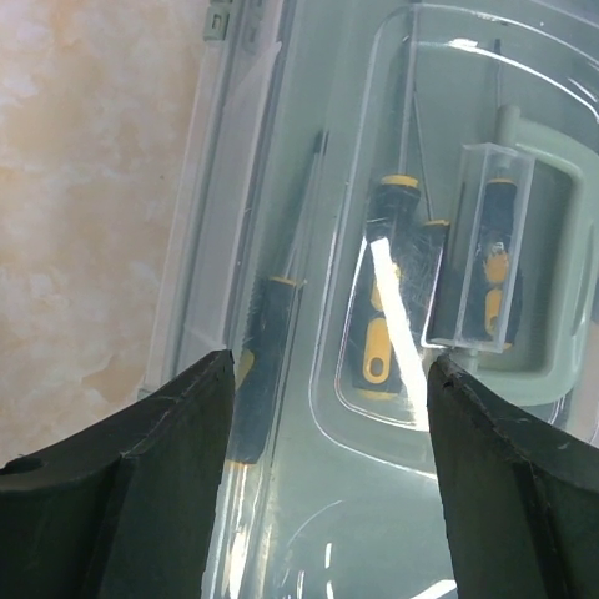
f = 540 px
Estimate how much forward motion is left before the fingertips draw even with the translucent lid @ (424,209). Roughly 0.097 meters ahead of the tips.
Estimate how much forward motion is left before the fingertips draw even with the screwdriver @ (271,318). Roughly 0.055 meters ahead of the tips.
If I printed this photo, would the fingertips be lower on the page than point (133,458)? No.
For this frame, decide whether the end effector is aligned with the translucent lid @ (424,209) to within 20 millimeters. No
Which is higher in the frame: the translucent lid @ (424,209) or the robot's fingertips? The translucent lid @ (424,209) is higher in the frame.
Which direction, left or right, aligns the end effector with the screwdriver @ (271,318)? I'm going with left.
